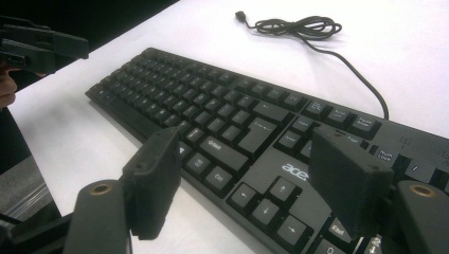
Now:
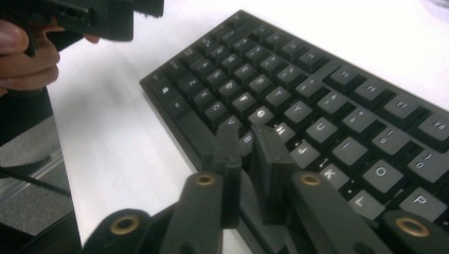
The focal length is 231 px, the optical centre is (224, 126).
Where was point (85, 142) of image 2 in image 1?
[43, 133]
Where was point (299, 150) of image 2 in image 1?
[165, 96]
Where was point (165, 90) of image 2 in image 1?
[99, 90]
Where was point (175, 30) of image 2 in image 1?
[108, 63]
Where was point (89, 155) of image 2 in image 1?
[47, 138]
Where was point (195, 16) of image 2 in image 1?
[122, 53]
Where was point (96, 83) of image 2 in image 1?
[51, 101]
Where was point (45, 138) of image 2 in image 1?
out of view
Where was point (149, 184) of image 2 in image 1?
[89, 140]
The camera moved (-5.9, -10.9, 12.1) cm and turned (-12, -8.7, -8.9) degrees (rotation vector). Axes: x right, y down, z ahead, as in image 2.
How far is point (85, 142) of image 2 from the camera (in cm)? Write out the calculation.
Match in image 1: (43, 133)
Lens distortion: small
With the camera's turn undone = (43, 133) rotated by (12, 8.7, 8.9) degrees = (95, 62)
Parallax in y = 62 - 142 = -80 px
Pixels from centre = 62 - 126 = -64 px
Depth = (focal length · move down - pixels from centre · move ahead) / parallax = (231 · (-10.9) - (-64) · 12.1) / (-80) = (-2517.9 - (-774.4)) / (-80) = -1743.5 / (-80) = 21.8 cm
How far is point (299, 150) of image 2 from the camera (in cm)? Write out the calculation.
Match in image 1: (165, 96)
Lens distortion: small
With the camera's turn undone = (165, 96) rotated by (12, 8.7, 8.9) degrees = (208, 40)
Parallax in y = 40 - 150 = -110 px
Pixels from centre = 40 - 126 = -86 px
Depth = (focal length · move down - pixels from centre · move ahead) / parallax = (231 · (-10.9) - (-86) · 12.1) / (-110) = (-2517.9 - (-1040.6)) / (-110) = -1477.3 / (-110) = 13.4 cm
